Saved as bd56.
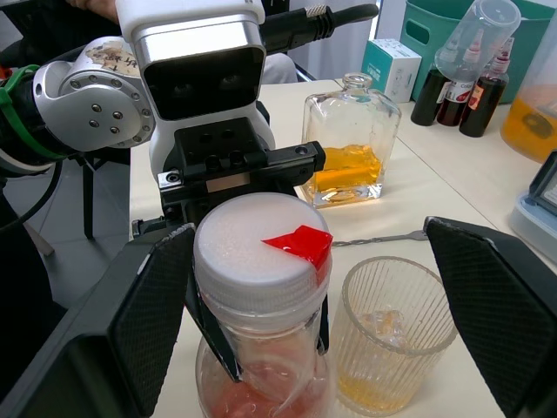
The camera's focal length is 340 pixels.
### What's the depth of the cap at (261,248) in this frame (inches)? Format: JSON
{"result_in": 3.8}

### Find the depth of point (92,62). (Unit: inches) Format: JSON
{"result_in": 7.8}

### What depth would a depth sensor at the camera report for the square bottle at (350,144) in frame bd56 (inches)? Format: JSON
{"result_in": 14.8}

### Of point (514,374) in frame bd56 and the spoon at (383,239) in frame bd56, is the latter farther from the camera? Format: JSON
{"result": true}

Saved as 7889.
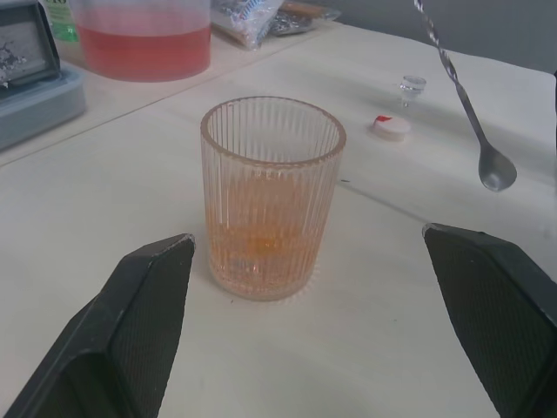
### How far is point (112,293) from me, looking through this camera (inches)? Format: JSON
{"result_in": 2.5}

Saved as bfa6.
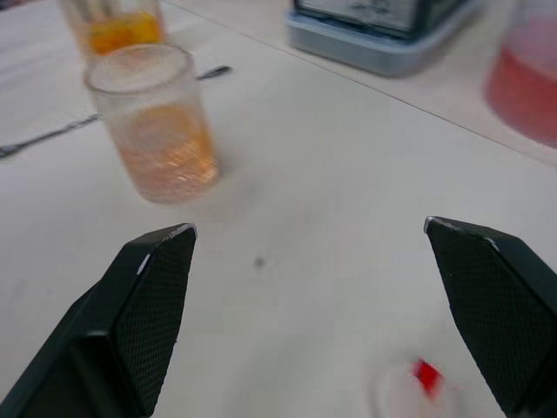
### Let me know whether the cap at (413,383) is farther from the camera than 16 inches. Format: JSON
{"result": false}

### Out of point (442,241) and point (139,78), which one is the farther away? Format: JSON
{"result": "point (139,78)"}

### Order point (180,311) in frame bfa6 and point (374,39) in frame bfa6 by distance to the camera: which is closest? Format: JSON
{"result": "point (180,311) in frame bfa6"}

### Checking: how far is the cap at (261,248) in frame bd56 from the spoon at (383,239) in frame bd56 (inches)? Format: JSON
{"result_in": 11.9}

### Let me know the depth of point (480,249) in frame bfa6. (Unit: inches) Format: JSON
{"result_in": 2.9}

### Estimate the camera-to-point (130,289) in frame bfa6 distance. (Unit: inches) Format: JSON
{"result_in": 2.5}

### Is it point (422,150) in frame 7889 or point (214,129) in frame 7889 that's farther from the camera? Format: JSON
{"result": "point (422,150) in frame 7889"}

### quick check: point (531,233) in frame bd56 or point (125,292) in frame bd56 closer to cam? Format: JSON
{"result": "point (125,292) in frame bd56"}

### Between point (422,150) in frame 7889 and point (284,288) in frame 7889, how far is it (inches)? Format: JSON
{"result_in": 9.4}

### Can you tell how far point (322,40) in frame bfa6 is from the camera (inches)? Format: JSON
{"result_in": 15.4}

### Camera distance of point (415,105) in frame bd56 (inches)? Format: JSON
{"result_in": 22.2}

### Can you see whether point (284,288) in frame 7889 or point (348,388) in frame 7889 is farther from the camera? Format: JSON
{"result": "point (284,288) in frame 7889"}

